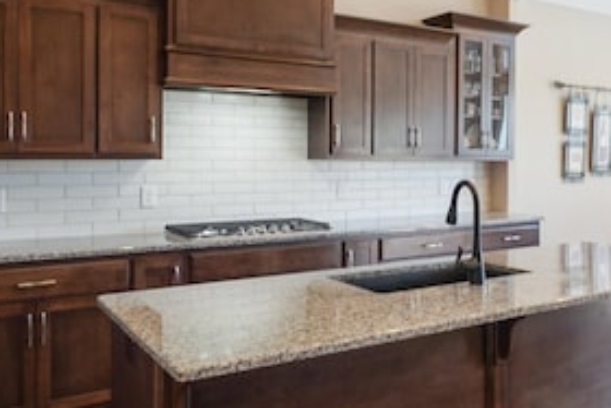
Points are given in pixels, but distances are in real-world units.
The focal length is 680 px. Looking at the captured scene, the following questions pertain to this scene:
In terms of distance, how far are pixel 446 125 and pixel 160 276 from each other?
233 centimetres

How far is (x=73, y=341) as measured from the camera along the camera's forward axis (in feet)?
12.0

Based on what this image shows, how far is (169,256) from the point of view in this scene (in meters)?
3.82

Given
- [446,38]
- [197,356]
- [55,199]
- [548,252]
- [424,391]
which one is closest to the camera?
[197,356]

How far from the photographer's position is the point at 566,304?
219 cm

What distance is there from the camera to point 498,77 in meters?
5.20

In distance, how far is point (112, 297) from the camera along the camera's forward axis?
250 centimetres

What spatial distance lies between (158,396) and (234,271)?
1.99m

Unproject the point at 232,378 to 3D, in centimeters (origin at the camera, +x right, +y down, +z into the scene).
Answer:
(-19, 50, 205)

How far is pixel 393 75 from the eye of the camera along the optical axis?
4.75 metres

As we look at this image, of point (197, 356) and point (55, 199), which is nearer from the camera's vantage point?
point (197, 356)

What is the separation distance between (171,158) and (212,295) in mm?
2080

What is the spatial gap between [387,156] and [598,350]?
2364 millimetres

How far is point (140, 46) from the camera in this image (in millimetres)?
3942

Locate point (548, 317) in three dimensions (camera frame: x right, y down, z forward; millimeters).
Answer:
(958, 450, 2569)

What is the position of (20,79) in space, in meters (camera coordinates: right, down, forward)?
(-1.37, -0.63, 3.71)

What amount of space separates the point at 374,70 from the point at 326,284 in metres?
2.44

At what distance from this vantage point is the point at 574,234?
598cm

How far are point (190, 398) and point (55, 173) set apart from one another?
2.52 metres

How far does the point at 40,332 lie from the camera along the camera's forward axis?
357 cm

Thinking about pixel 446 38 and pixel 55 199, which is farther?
pixel 446 38

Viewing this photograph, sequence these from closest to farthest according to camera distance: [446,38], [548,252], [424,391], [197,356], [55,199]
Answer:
[197,356] < [424,391] < [548,252] < [55,199] < [446,38]
